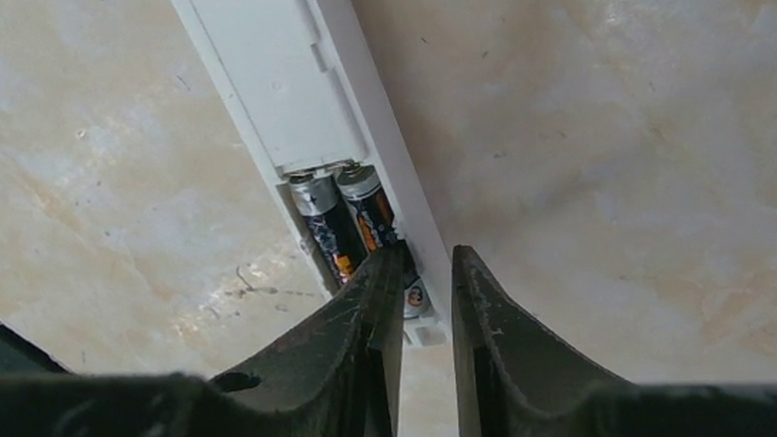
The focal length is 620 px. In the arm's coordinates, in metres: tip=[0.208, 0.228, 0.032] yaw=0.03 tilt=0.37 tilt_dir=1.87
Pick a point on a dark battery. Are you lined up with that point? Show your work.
Dark battery: at (316, 196)
Spot straight below the gripper: (428, 231)
Error right in the picture ≈ -0.025 m
Error up in the picture ≈ 0.016 m
Picture right, in the arm's axes = (cos(yaw), sin(yaw)) = (cos(0.03), sin(0.03)) = (1.000, 0.030)
Picture up, in the arm's axes = (-sin(yaw), cos(yaw)) = (-0.030, 1.000)
Move = error right * picture right + error up * picture up = -0.025 * (1.000, 0.030) + 0.016 * (-0.030, 1.000) = (-0.025, 0.015) m
Target = tip + move = (0.208, 0.228) + (-0.025, 0.015) = (0.183, 0.243) m
Length of the move = sqrt((-0.025)^2 + 0.015^2) = 0.029 m
Lined up (within 0.02 m)? 0.029 >= 0.02, so no
